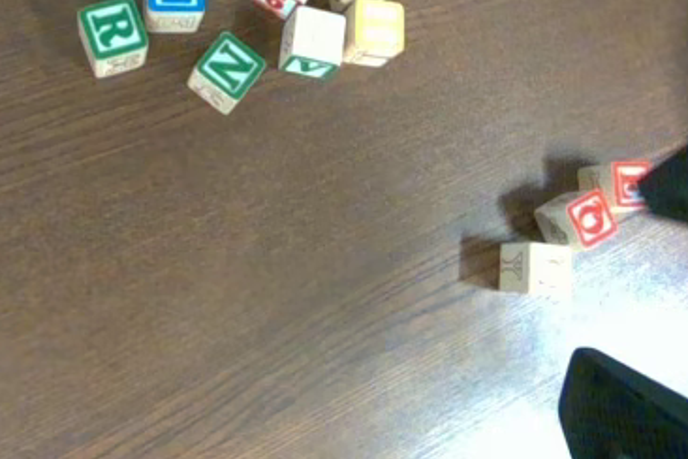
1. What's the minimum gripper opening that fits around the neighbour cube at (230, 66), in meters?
0.029 m
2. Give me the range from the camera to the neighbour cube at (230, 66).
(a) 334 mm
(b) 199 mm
a
